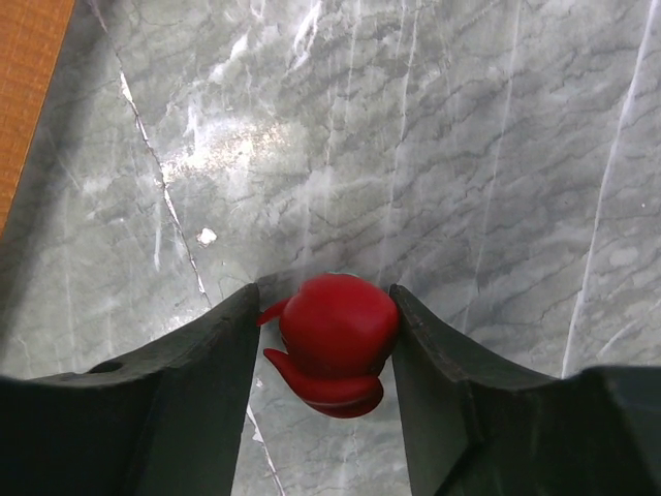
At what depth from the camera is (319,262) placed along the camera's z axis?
0.489 feet

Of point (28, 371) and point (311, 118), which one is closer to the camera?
point (311, 118)

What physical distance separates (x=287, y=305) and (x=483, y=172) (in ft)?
0.267

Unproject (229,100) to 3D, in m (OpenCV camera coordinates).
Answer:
(-0.037, -0.049, 0.137)

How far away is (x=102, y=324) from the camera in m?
0.156

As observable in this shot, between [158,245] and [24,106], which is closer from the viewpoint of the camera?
[24,106]

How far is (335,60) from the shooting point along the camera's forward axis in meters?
0.134

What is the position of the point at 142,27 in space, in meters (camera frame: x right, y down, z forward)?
(-0.065, -0.072, 0.132)

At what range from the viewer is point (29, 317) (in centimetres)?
15.6

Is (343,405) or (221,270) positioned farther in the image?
(221,270)

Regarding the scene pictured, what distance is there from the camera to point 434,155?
140 millimetres

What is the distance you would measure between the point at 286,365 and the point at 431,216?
7.1 centimetres

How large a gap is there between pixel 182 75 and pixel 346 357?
0.106m

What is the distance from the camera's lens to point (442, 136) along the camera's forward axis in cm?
13.9

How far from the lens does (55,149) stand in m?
0.141

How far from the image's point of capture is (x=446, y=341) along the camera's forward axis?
93 millimetres

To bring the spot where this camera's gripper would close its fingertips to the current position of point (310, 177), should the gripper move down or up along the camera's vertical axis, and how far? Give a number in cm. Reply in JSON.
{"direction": "up", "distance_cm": 4.2}

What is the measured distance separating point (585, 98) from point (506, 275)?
2.58 inches

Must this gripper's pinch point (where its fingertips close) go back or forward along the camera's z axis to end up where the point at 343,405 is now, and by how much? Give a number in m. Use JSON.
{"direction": "back", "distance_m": 0.028}

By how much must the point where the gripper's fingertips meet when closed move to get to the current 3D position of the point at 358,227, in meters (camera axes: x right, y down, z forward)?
(0.013, -0.025, -0.003)

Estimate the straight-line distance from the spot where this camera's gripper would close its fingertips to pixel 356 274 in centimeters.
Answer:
1.4

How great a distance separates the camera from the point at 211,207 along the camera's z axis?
0.476ft

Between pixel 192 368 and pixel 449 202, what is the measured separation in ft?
0.334

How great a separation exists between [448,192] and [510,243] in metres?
0.030

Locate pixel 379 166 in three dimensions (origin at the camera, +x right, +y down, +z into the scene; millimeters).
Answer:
(14, -27, 141)
